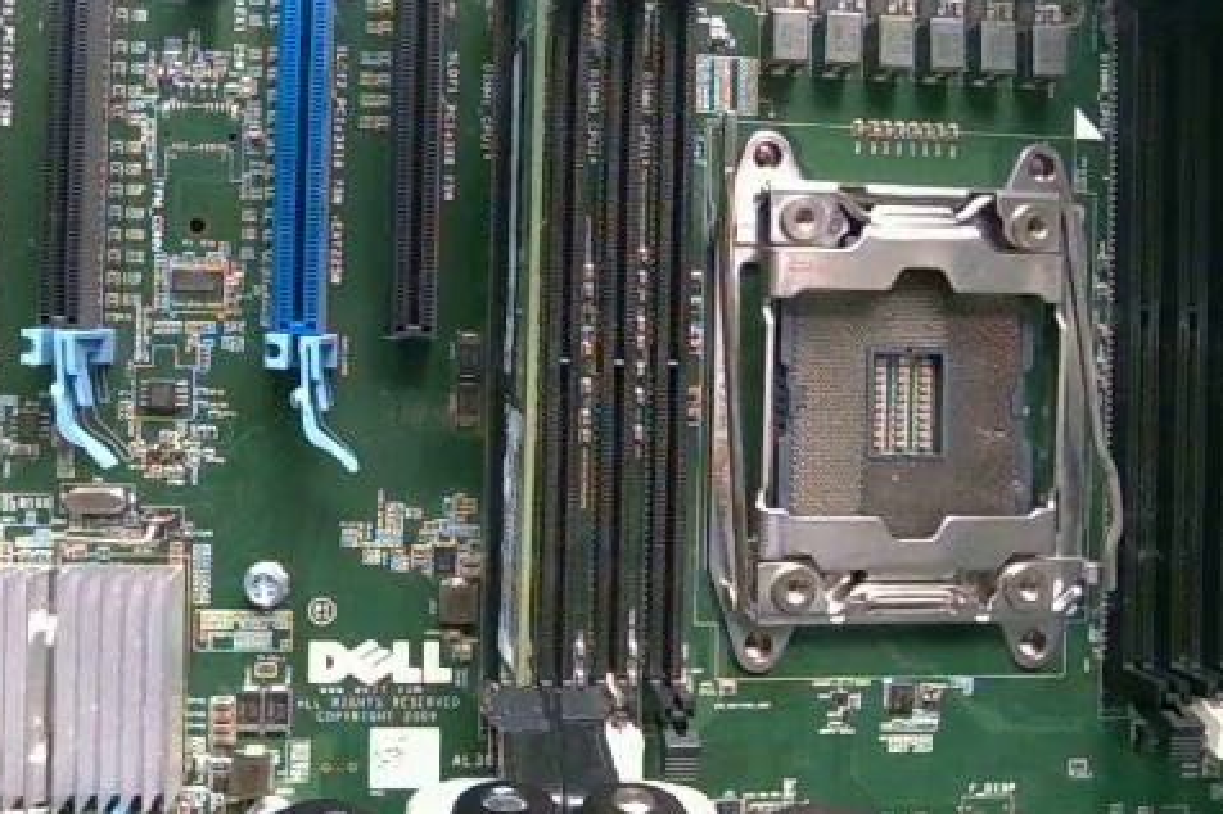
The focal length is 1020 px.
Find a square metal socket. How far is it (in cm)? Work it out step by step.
Position in the image: (908, 399)
Opposite edges: (902, 190), (906, 623)
Span in pixels = sqrt((906 - 902)^2 + (623 - 190)^2) = 433 px
Real span ≈ 8.3 cm
Depth = focal length * real span / span in pixels = 1020 * 8.3 / 433 = 19.6 cm
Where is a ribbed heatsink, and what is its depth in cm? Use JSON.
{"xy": [47, 684], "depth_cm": 17.7}
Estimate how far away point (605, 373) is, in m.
0.190
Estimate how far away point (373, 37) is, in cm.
19.0
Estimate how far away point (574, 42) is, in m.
0.190
